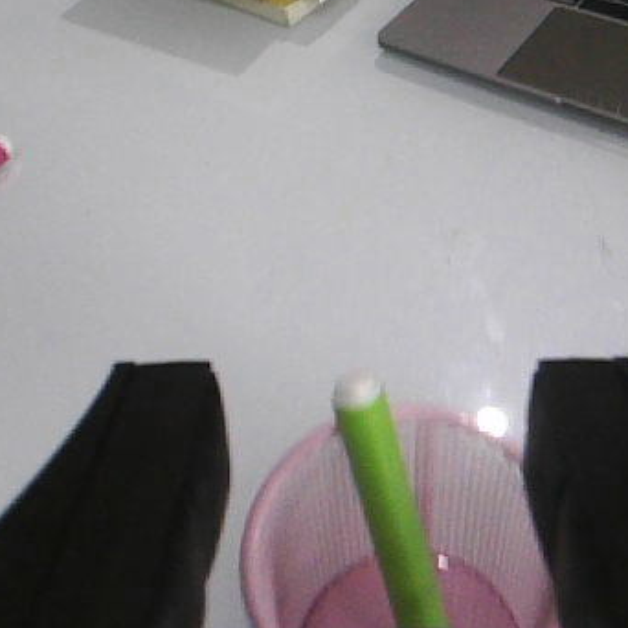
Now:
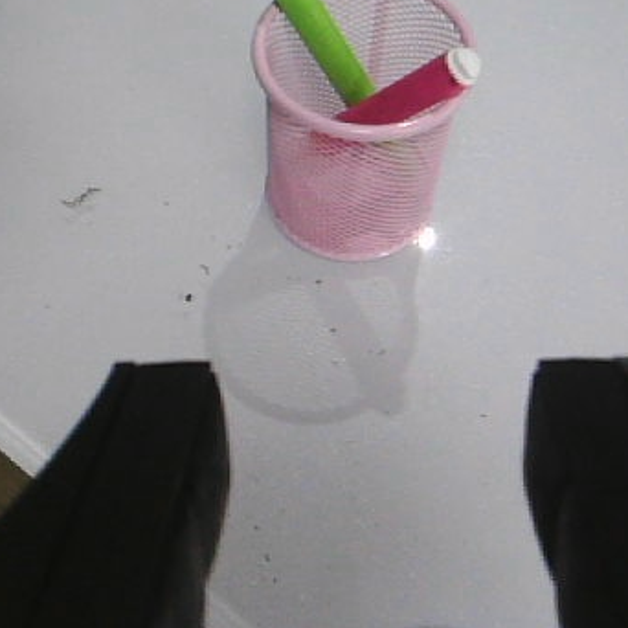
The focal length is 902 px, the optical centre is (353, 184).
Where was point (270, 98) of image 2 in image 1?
out of view
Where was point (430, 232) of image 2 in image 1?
out of view
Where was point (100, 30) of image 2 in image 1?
hidden
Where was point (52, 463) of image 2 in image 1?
on the gripper
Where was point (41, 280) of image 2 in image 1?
out of view
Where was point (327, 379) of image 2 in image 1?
out of view
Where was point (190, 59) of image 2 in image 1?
hidden
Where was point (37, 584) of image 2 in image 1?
on the gripper
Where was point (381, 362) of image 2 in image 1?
out of view
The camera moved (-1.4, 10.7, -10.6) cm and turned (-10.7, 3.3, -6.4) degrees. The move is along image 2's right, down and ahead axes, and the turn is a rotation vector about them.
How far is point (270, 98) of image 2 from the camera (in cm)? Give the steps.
In image 1: out of view, so can't triangulate
Depth ≈ 34.8 cm
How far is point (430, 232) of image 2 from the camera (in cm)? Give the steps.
In image 1: out of view, so can't triangulate
Depth ≈ 42.9 cm
